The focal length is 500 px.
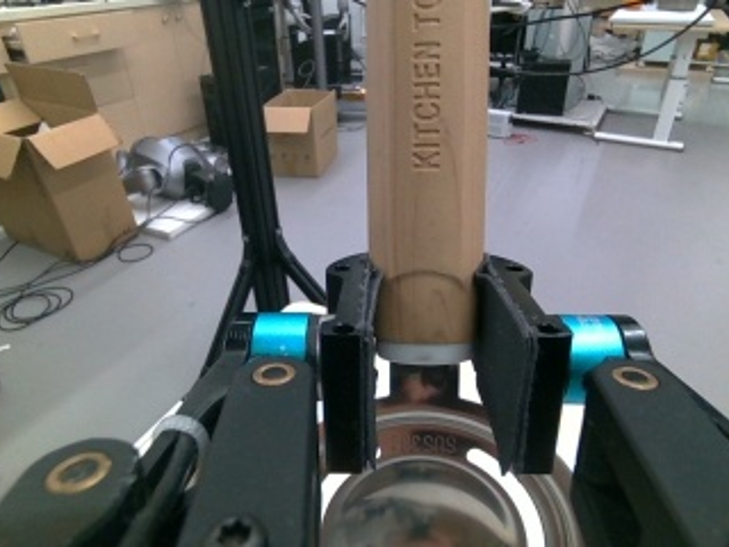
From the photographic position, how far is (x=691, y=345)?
145.0cm

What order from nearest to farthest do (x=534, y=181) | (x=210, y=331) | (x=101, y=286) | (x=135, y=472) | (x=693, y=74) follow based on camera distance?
(x=135, y=472), (x=210, y=331), (x=101, y=286), (x=534, y=181), (x=693, y=74)

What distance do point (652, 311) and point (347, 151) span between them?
1.90 metres

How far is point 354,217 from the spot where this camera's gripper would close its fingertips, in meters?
2.11

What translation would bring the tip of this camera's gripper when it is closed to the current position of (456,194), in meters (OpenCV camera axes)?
(0.005, -0.022, -0.019)

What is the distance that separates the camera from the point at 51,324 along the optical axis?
164.5 centimetres

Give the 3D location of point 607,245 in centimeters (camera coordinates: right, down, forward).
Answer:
(97.2, -11.4, 195.1)

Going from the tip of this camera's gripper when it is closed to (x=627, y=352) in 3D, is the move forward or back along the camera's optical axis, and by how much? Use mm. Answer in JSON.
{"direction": "back", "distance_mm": 35}

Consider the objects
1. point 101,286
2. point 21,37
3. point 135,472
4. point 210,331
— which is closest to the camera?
point 135,472

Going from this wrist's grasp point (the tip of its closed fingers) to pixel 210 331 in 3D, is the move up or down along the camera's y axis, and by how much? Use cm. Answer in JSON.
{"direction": "down", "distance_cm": 17.8}

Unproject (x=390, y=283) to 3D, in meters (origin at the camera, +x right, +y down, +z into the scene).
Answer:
(0.005, 0.002, 0.100)

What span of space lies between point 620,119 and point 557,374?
379.7 cm

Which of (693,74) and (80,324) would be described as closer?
(80,324)

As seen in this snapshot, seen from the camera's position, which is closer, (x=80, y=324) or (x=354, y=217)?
(x=80, y=324)

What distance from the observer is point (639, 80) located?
4074mm

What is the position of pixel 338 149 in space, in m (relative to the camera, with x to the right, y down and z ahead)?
(-0.155, -0.742, 2.965)

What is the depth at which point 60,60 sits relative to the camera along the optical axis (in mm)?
2278

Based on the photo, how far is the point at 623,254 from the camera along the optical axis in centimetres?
189.2

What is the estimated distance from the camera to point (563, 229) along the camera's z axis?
2070 mm

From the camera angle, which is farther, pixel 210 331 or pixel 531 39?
pixel 531 39

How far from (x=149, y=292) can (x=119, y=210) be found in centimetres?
48.3

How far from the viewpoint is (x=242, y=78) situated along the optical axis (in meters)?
1.13

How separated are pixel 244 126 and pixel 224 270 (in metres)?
0.81

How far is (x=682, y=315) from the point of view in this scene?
1565 mm

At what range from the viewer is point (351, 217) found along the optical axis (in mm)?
2211

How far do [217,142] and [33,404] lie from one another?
1938mm

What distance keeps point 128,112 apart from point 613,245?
2466mm
